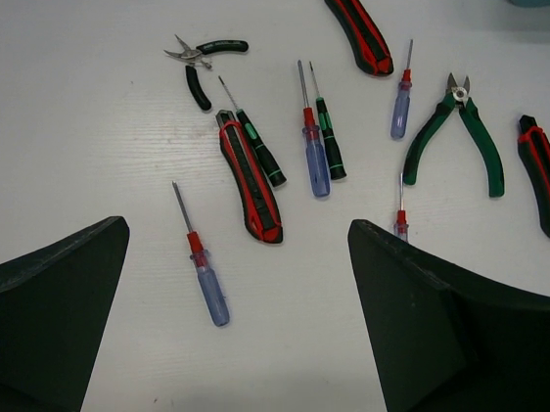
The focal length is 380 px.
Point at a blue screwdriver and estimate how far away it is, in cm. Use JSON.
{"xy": [206, 280], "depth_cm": 40.3}
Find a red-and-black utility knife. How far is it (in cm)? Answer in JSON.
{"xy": [251, 177], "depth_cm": 41.8}
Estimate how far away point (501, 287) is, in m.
0.082
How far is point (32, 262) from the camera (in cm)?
9.5
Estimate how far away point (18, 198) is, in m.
0.419
